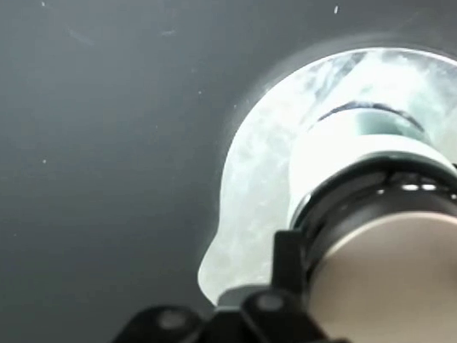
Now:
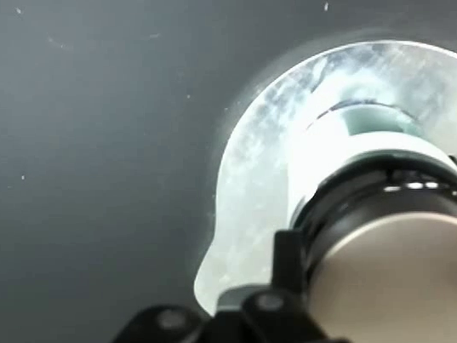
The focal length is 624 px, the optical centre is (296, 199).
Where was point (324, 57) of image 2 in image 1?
[329, 61]
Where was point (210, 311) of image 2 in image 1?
[212, 307]
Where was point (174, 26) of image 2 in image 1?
[188, 24]
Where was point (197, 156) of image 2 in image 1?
[207, 150]
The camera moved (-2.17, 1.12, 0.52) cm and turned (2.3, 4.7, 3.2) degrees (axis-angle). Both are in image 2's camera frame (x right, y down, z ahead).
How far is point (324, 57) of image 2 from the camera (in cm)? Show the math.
In image 1: (329, 61)
Lens distortion: small
With the camera's turn undone = (329, 61) rotated by (-2.3, -4.7, -3.2) degrees = (271, 87)
Disparity in x = 271 - 324 = -53 px
Pixels from centre = 271 - 296 = -25 px
Depth = (focal length · move right - pixels from centre · move ahead) / disparity = (624 · (-2.17) - (-25) · 0.52) / (-53) = (-1354.08 - (-13)) / (-53) = -1341.08 / (-53) = 25.3 cm
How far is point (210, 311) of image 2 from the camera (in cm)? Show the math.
In image 1: (212, 307)
Lens distortion: small
With the camera's turn undone = (212, 307) rotated by (-2.3, -4.7, -3.2) degrees = (165, 341)
Disparity in x = 165 - 210 = -45 px
Pixels from centre = 165 - 296 = -131 px
Depth = (focal length · move right - pixels from centre · move ahead) / disparity = (624 · (-2.17) - (-131) · 0.52) / (-45) = (-1354.08 - (-68.12)) / (-45) = -1285.96 / (-45) = 28.6 cm
